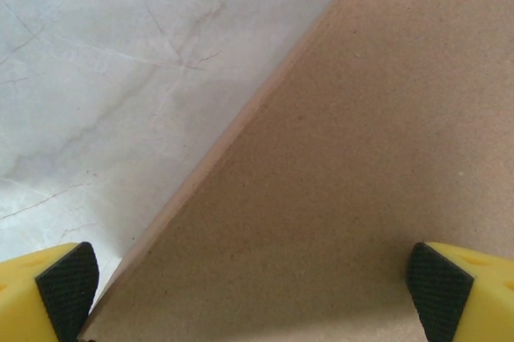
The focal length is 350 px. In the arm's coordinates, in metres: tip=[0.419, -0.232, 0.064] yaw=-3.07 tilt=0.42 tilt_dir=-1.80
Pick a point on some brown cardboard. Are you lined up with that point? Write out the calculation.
Brown cardboard: pixel (388, 139)
Where the gripper would land: (250, 258)
Offset right in the image ≈ 0.039 m
Offset up in the image ≈ 0.032 m
Image right, in the arm's axes = (cos(yaw), sin(yaw)) = (cos(-3.07), sin(-3.07)) = (-0.997, -0.072)
Image up, in the arm's axes = (-sin(yaw), cos(yaw)) = (0.072, -0.997)
Move = offset right · image right + offset up · image up = 0.039 · (-0.997, -0.072) + 0.032 · (0.072, -0.997) = (-0.037, -0.035) m
Goal = tip + move = (0.419, -0.232) + (-0.037, -0.035) = (0.382, -0.267) m
Length of the move = √((-0.037)² + (-0.035)²) = 0.051 m
Lined up (within 0.02 m)? 0.051 ≥ 0.02, so no
